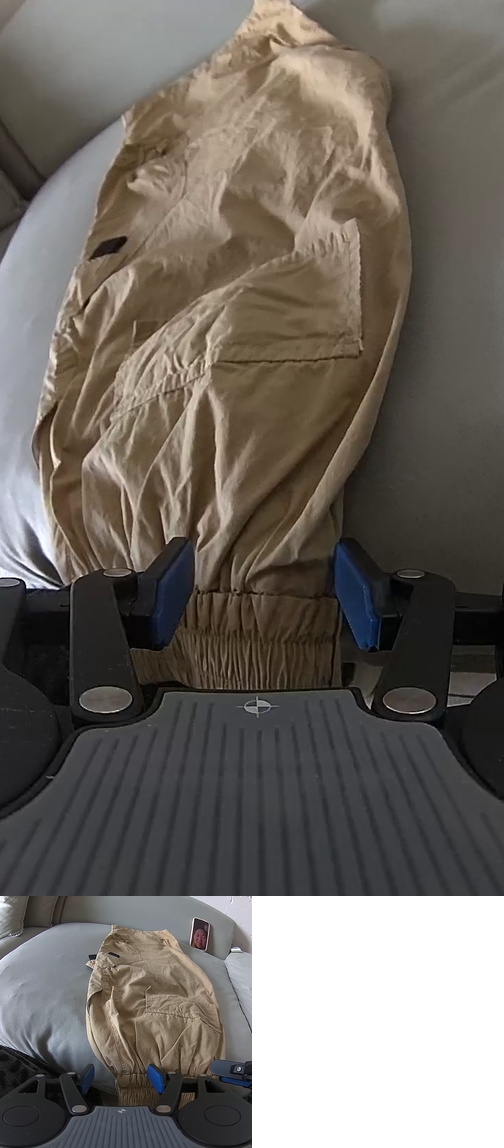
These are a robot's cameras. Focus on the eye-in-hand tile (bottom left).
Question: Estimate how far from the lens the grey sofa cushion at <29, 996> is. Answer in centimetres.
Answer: 24.4 cm, roughly.

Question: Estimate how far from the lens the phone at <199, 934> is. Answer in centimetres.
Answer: 51.1 cm, roughly.

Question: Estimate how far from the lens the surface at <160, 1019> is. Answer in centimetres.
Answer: 19.9 cm, roughly.

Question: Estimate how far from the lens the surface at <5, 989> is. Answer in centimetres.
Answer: 24.9 cm, roughly.

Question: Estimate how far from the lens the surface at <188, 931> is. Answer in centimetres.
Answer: 52.8 cm, roughly.

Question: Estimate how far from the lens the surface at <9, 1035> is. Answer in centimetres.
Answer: 21.6 cm, roughly.

